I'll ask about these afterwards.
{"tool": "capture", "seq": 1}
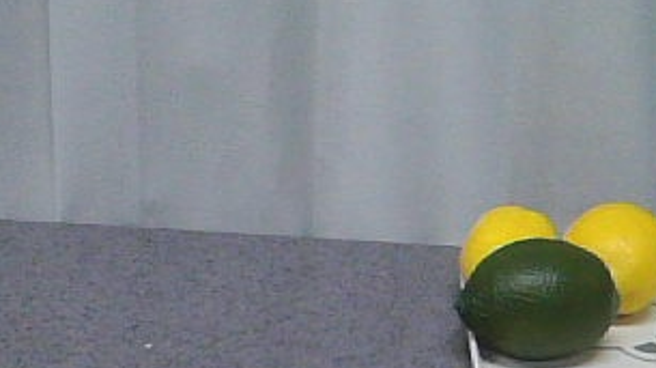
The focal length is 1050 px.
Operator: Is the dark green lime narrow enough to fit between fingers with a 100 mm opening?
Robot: yes
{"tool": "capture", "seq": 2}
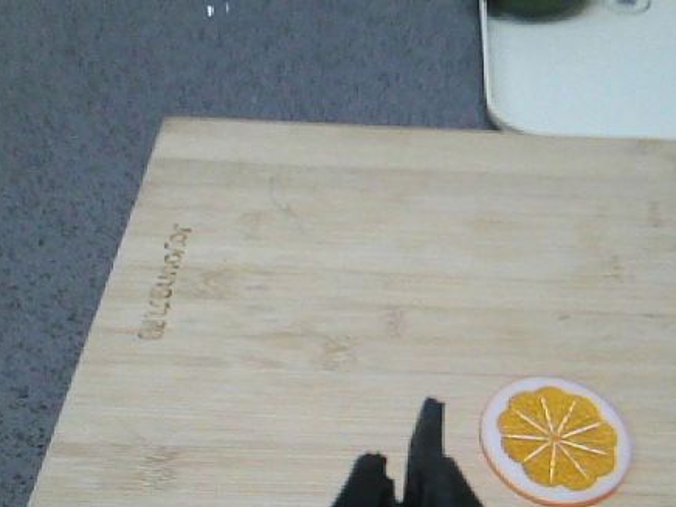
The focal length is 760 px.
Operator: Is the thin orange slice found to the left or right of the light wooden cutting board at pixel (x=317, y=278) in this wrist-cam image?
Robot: right
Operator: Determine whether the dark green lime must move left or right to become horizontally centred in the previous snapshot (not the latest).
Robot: left
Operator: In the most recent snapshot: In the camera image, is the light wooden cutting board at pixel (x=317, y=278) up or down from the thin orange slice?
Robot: up
